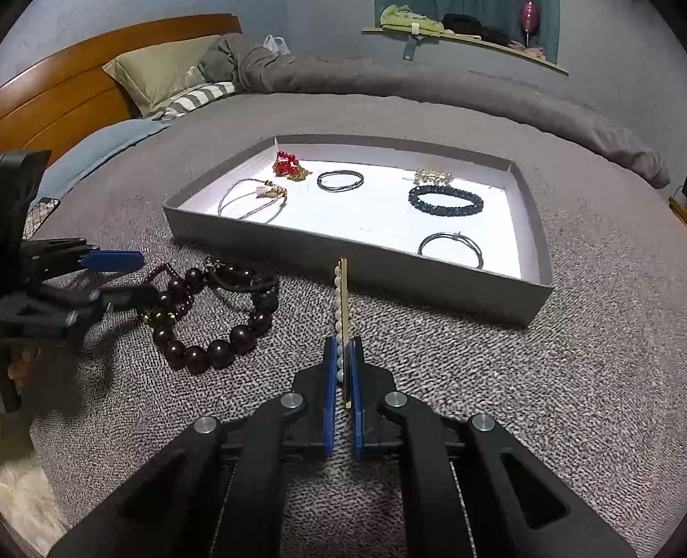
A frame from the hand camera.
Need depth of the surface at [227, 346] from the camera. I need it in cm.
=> 13.1
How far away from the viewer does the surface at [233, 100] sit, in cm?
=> 79.4
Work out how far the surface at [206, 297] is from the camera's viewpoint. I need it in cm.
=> 17.2
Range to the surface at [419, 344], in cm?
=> 13.4
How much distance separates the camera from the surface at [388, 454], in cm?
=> 6.6
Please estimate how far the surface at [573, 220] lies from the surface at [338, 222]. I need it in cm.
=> 25.9
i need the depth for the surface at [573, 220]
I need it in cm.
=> 22.2
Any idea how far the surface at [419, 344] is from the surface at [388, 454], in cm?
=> 7.5
